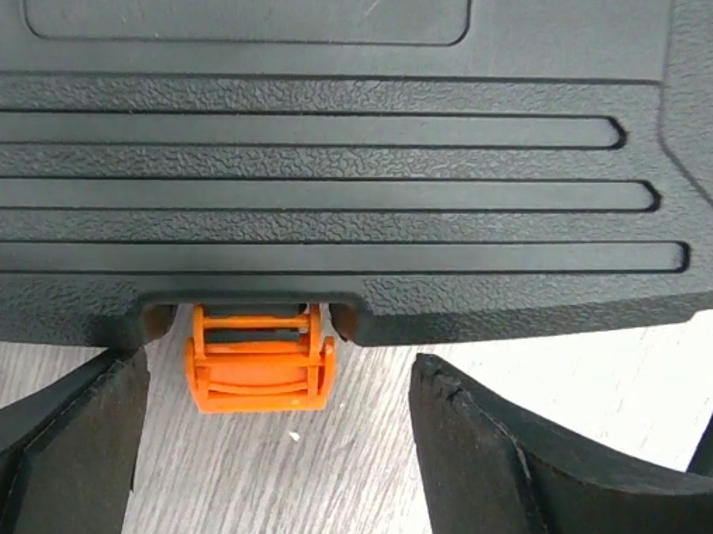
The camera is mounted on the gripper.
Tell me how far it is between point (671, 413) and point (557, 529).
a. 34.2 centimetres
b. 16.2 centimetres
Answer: b
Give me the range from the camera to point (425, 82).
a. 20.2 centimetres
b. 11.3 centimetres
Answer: b
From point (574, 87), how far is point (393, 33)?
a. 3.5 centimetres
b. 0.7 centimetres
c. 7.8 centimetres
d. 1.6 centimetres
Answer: a
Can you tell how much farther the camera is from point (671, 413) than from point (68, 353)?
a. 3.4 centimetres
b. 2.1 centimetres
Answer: a
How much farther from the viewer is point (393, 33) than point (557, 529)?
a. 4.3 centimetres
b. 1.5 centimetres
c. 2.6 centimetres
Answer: a
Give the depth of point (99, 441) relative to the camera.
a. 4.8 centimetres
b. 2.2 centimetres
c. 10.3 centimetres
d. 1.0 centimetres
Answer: c
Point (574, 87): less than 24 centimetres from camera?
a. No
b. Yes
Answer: b
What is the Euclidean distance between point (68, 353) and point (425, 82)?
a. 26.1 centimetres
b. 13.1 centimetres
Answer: b
